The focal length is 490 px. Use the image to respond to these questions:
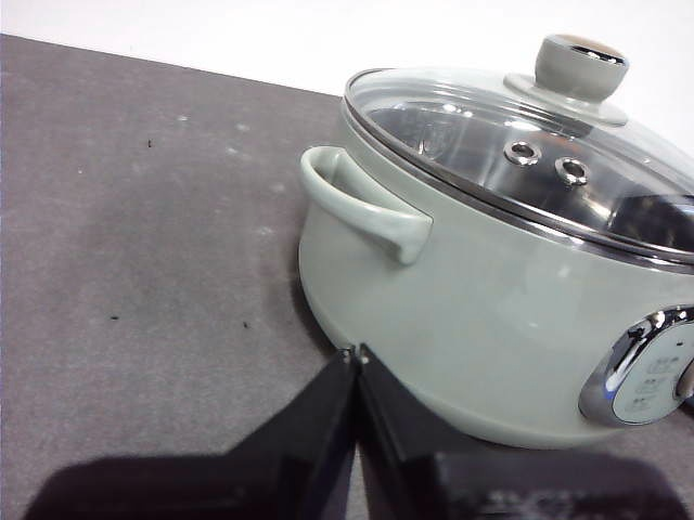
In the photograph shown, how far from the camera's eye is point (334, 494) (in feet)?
0.313

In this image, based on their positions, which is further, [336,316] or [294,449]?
[336,316]

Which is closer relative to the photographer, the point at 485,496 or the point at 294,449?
the point at 485,496

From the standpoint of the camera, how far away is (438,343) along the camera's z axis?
239 mm

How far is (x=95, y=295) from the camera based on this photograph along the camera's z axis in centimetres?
29.8

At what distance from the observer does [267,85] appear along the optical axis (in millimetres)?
721

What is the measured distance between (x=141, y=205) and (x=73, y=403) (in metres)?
0.187

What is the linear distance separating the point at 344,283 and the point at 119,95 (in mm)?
427

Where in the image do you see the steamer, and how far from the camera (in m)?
(488, 314), 0.223 m

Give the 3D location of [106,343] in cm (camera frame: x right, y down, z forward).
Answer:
(-13.6, 4.6, 27.1)

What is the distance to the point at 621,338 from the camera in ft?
0.731

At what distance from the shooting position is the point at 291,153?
0.540 meters

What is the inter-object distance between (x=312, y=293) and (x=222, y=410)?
0.278 ft

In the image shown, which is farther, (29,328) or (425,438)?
(29,328)

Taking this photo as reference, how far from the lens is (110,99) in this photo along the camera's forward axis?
0.536 meters

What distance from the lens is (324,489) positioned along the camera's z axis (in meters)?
0.085

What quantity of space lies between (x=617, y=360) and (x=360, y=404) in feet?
0.558

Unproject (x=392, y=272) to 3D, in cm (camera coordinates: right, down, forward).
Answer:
(1.8, 0.6, 24.1)
